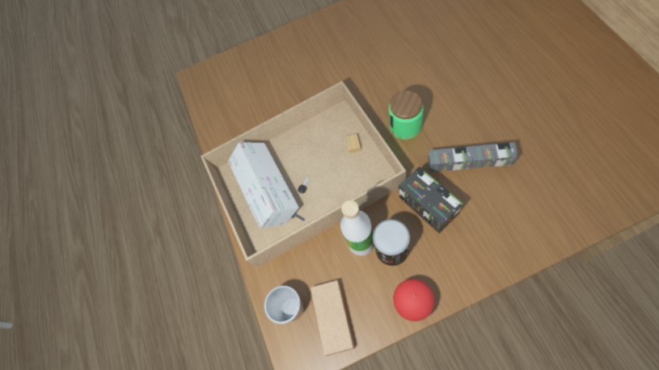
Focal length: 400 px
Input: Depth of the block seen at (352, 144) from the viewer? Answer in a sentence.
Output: Seen from the camera, the block seen at (352, 144) lies at a depth of 100.9 cm.
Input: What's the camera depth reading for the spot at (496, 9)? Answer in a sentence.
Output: Seen from the camera, the spot at (496, 9) lies at a depth of 113.3 cm.
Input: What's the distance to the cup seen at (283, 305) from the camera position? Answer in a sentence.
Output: Relative to the camera, the cup seen at (283, 305) sits at a depth of 89.6 cm.
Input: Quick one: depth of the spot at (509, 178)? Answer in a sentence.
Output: Along the camera's viewing axis, the spot at (509, 178) is 93.1 cm out.
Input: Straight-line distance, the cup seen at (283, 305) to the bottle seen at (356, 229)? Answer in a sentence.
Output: The segment joining the cup seen at (283, 305) and the bottle seen at (356, 229) has a length of 27.0 cm.
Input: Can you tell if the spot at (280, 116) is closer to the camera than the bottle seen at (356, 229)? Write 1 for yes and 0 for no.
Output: 0
